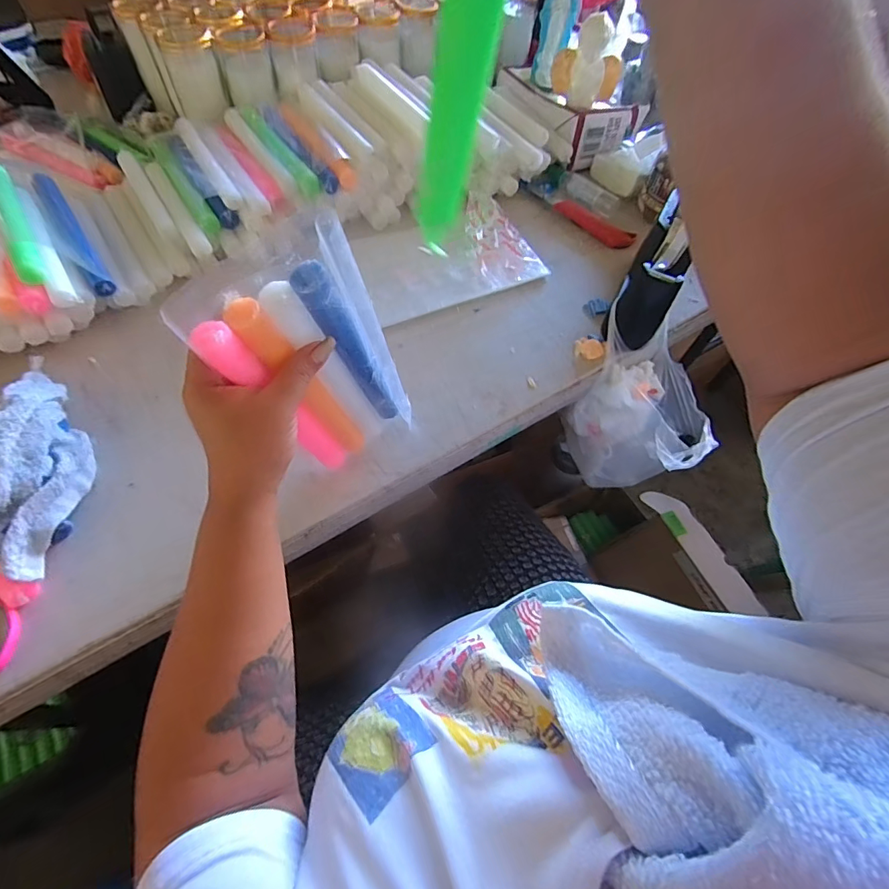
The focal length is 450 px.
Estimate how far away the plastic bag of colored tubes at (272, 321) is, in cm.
34.4
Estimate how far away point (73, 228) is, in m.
0.493
